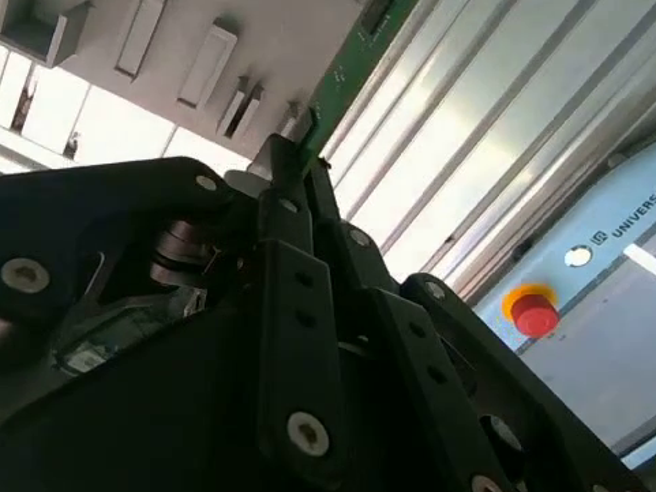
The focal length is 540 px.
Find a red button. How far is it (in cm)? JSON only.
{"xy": [533, 312], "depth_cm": 36.9}
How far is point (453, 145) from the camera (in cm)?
36.7
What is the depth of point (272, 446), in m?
0.062
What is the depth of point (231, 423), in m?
0.070
